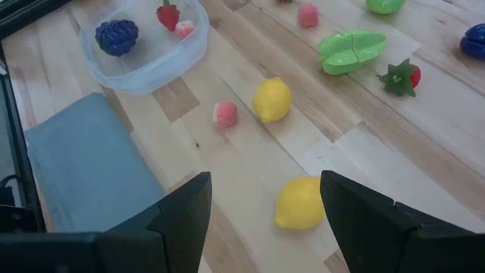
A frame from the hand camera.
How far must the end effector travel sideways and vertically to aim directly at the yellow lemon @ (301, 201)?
right: 0.039 metres, then down: 0.070 metres

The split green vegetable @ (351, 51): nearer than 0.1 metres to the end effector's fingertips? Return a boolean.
false

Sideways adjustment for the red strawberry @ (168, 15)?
left: 0.124 metres

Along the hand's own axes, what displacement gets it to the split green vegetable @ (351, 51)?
right: 0.110 metres, then up: 0.049 metres, then forward: 0.197 metres

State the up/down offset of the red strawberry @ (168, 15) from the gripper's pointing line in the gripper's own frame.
up: 0.098 metres

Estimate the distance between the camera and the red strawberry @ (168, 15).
0.367 metres

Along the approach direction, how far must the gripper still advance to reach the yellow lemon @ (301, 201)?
0.084 metres

